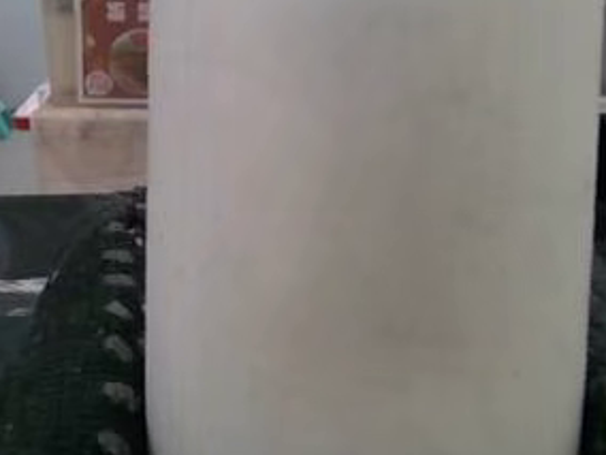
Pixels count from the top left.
- Find the distance between the spot at pixel x=197, y=186 and the camera.
- I'd estimate 58 mm.
- What distance separates the spot at pixel x=197, y=186 from the spot at pixel x=543, y=1?
- It's about 26 mm.
- From the viewpoint of this shot, is the spot at pixel x=453, y=276 under 39 mm away? True or false?
- false
- Is the spot at pixel x=126, y=124 nearer the camera than the spot at pixel x=543, y=1, or is it the reverse?
- The spot at pixel x=543, y=1 is closest.
